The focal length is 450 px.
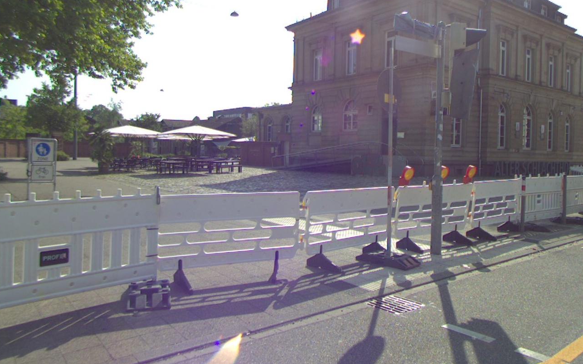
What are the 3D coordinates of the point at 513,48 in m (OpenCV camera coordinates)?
(13.85, -8.03, 27.90)

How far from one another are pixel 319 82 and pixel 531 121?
14617 millimetres

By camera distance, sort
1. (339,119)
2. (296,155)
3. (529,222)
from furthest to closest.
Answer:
1. (296,155)
2. (339,119)
3. (529,222)

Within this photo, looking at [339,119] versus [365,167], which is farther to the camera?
[339,119]

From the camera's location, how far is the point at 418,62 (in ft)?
78.5

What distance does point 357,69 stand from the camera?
1102 inches

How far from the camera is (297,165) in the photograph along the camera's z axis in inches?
1204

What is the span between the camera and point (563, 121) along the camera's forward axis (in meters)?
32.3

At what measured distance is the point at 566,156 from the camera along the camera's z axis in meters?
34.1

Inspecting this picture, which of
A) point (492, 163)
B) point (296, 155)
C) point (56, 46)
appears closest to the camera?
point (56, 46)

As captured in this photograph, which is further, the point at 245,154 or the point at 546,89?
the point at 245,154

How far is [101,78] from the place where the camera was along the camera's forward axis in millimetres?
25652

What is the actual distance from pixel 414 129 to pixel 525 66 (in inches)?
419

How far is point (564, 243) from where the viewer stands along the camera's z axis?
812cm

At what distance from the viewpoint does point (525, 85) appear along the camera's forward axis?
94.7 ft

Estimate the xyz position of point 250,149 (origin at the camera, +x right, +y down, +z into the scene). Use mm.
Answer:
(-3560, -2784, 39277)

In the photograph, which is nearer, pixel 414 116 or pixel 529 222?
pixel 529 222

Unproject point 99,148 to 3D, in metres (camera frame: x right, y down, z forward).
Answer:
(-12.13, -2.03, 28.23)

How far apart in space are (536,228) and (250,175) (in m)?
17.8

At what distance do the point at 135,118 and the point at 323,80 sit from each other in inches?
1309

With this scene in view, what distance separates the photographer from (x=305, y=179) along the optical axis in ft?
72.4

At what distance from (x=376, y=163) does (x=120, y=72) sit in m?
16.5

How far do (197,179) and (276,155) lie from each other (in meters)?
13.2
